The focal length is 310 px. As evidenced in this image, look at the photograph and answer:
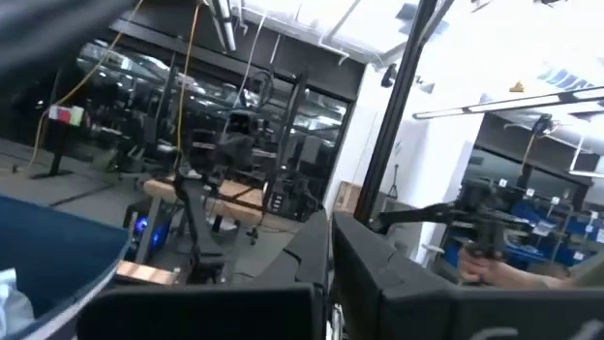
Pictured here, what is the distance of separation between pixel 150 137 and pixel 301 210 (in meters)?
3.26

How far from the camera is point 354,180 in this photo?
5.17 metres

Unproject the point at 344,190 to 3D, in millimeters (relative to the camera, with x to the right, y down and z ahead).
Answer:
(697, 336, 5181)

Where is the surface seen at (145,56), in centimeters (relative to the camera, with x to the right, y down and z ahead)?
(-227.1, -164.6, 455.1)

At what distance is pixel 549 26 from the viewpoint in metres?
3.09

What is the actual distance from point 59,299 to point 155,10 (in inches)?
201.25

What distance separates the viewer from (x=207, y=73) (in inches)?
186.36

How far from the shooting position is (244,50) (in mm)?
4816

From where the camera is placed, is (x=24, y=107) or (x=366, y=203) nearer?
(x=366, y=203)

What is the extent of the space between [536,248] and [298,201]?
179.52 inches

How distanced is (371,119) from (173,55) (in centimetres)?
319.2

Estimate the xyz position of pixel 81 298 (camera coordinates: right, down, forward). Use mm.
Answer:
(-232, 136, 327)

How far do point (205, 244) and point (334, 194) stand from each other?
14.538ft

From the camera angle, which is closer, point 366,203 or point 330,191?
point 366,203

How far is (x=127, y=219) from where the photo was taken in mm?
2479

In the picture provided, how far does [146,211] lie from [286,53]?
3.42 meters

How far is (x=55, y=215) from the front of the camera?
496 millimetres

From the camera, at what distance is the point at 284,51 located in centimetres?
493.4

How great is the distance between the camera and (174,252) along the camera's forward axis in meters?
2.56

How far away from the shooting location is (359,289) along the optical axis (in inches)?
2.81

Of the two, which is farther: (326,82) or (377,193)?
(326,82)
